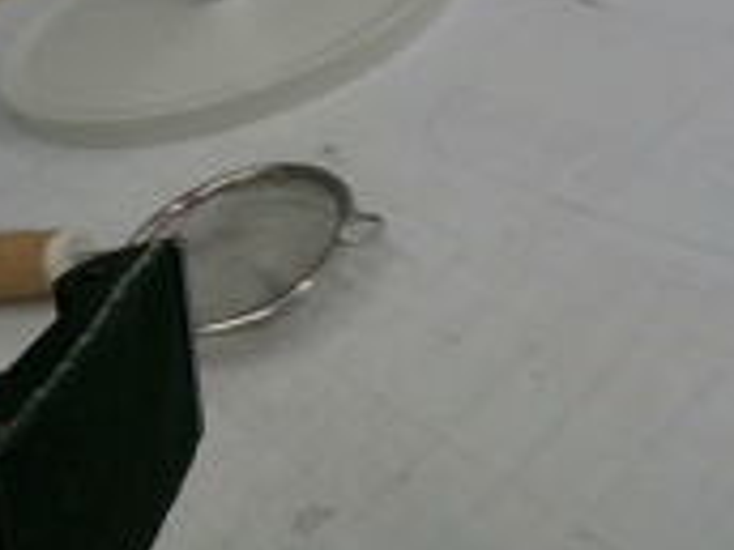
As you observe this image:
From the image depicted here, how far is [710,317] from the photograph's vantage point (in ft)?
0.683

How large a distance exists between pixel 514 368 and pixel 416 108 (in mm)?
130

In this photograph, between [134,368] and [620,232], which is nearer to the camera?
[134,368]

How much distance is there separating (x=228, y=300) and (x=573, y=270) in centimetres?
9.6

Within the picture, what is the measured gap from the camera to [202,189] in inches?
12.09

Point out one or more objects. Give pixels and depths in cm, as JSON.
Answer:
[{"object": "strainer", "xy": [249, 245], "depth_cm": 28.0}]

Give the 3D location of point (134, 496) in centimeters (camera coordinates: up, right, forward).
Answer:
(-2.0, -2.0, 8.4)

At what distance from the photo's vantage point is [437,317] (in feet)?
0.768

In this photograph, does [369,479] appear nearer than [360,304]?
Yes

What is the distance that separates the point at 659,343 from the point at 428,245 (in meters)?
0.074

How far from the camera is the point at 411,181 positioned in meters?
0.284

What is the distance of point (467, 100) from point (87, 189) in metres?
0.137

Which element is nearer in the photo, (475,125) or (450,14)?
(475,125)

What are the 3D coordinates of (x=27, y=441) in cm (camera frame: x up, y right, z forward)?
(-1.2, -2.4, 6.8)

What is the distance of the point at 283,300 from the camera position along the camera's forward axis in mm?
252

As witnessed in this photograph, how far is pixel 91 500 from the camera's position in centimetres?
7.7

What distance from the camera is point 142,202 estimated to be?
0.317 meters

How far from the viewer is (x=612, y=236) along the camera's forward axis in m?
0.239
